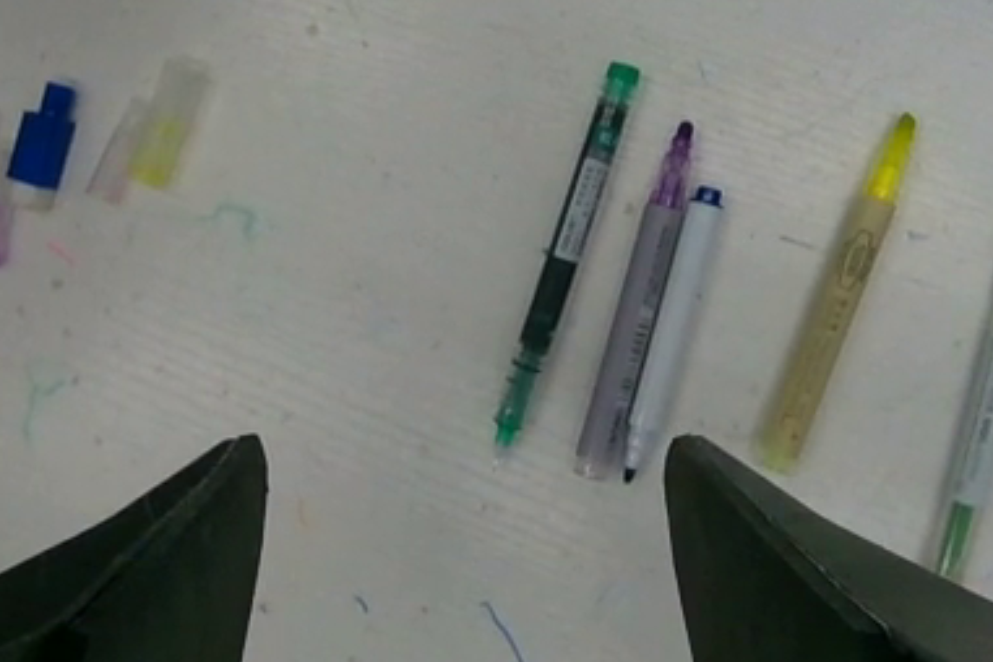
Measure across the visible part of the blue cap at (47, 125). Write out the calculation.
True size ≈ 3.4 cm
Edges: (31, 186), (59, 83)
Size in the image = √((59 − 31)² + (186 − 83)²) = 107 px
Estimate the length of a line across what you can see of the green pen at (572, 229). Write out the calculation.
True size ≈ 11.6 cm
Edges: (500, 447), (627, 66)
Size in the image = √((627 − 500)² + (447 − 66)²) = 402 px
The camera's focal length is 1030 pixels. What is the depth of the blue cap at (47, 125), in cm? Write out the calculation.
Depth = focal length × true size ÷ size in the image = 1030 × 3.4 ÷ 107 = 32.7 cm
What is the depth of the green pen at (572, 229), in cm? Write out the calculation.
Depth = focal length × true size ÷ size in the image = 1030 × 11.6 ÷ 402 = 29.7 cm
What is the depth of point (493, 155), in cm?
30.6
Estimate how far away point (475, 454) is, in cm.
30.7
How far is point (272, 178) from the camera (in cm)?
31.8
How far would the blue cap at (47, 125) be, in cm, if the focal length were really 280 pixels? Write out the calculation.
Depth = focal length × true size ÷ size in the image = 280 × 3.4 ÷ 107 = 8.9 cm
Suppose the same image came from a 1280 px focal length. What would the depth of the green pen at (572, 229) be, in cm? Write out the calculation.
Depth = focal length × true size ÷ size in the image = 1280 × 11.6 ÷ 402 = 36.9 cm
